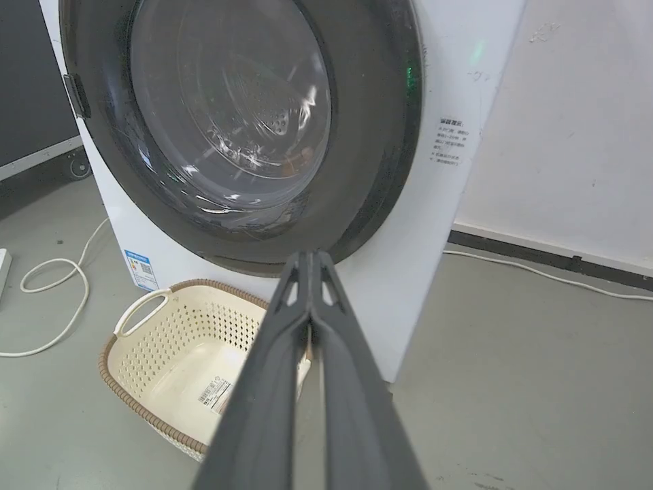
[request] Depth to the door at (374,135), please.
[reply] approx. 0.334 meters
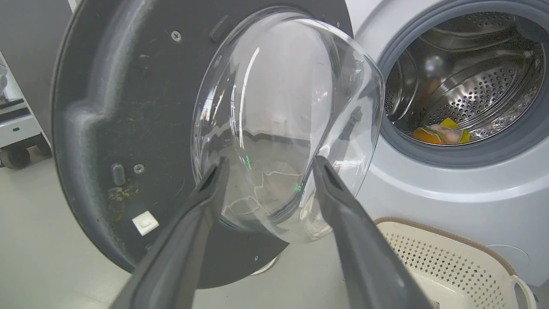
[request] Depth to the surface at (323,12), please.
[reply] approx. 0.280 meters
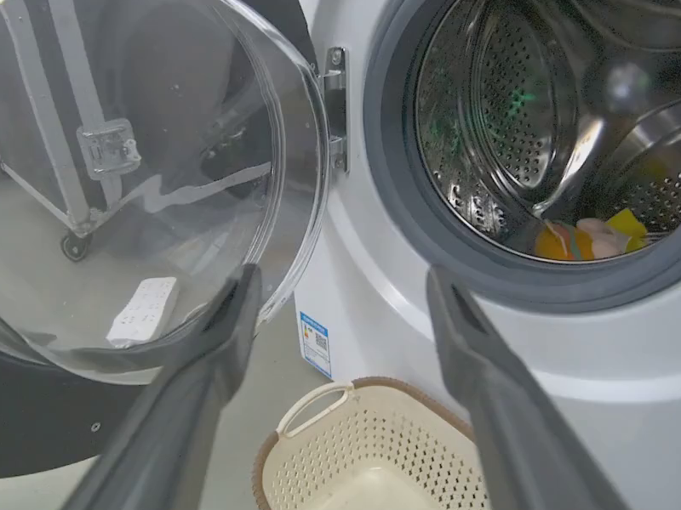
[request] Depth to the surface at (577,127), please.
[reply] approx. 0.654 meters
